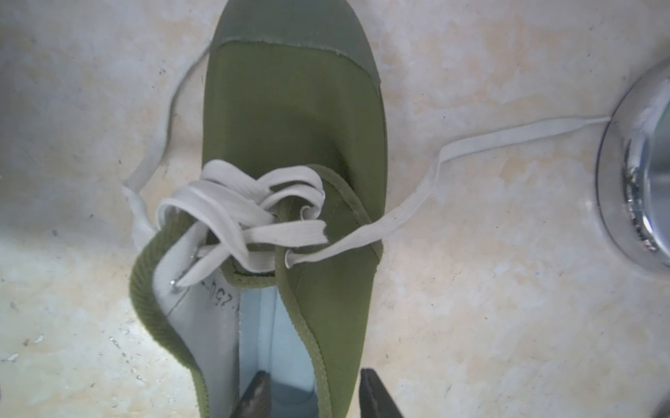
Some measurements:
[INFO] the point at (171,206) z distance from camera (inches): 3.3
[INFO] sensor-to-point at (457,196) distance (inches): 7.6
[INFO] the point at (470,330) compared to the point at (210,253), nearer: point at (210,253)
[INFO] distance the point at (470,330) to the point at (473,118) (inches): 5.6
